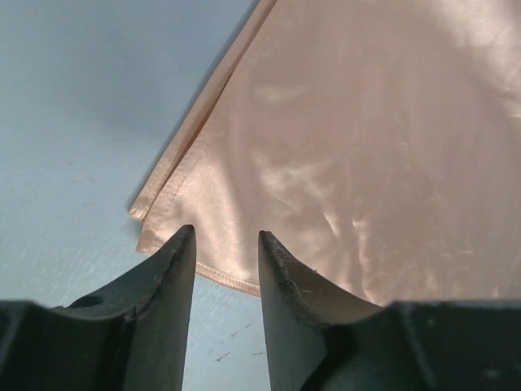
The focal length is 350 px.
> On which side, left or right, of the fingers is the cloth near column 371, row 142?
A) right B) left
A
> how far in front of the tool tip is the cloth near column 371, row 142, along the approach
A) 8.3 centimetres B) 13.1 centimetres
A
